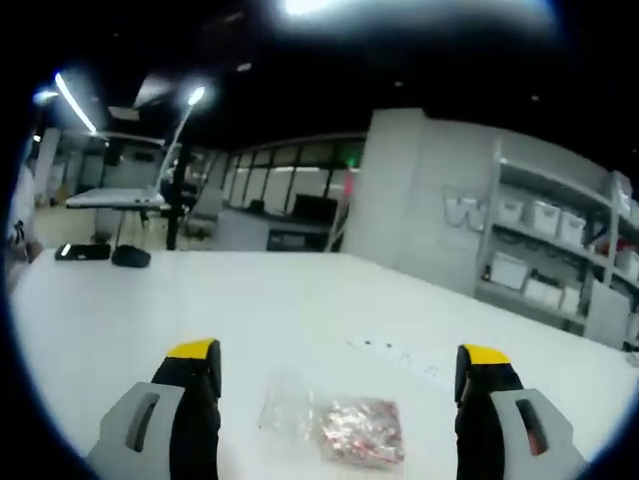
I'd like the distance from the camera to the spot at (337, 341). Use metres. Round it. Leave out the unit.
=> 0.3
Calculate the distance from the spot at (327, 245) to the spot at (346, 179). Use metres. Round it. Leave out the unit.
=> 1.2
Given the spot at (303, 290) and the spot at (346, 179), return the one closer to the camera.
=> spot at (303, 290)
how far away is the spot at (379, 187) from the camera in this shot
Use metres. Round it. Leave out the unit.
=> 2.6
In this picture, how far from the camera is the spot at (419, 165)? Use metres. Round it. Leave out the unit.
=> 2.3
Now determine: the spot at (270, 392) or the spot at (327, 245), which is farther from the camera?
=> spot at (327, 245)
